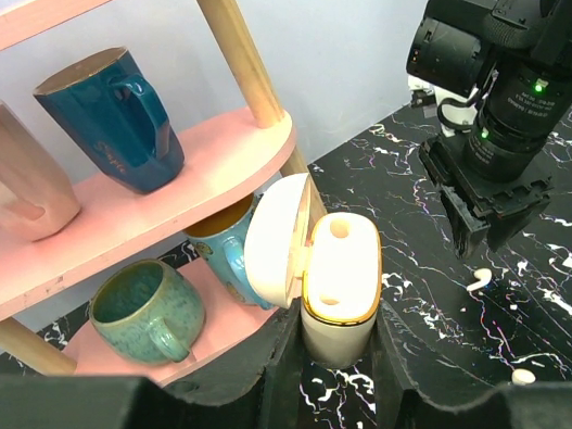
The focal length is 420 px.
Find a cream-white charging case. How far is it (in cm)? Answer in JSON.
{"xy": [334, 272], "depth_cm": 12.8}
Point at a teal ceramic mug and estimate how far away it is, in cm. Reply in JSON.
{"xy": [147, 311], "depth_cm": 41.6}
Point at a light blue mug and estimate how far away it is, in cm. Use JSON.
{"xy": [216, 237], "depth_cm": 41.4}
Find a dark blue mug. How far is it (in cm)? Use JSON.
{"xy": [100, 99], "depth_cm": 32.9}
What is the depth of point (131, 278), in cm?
49.0
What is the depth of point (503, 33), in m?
0.277
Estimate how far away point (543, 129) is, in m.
0.308
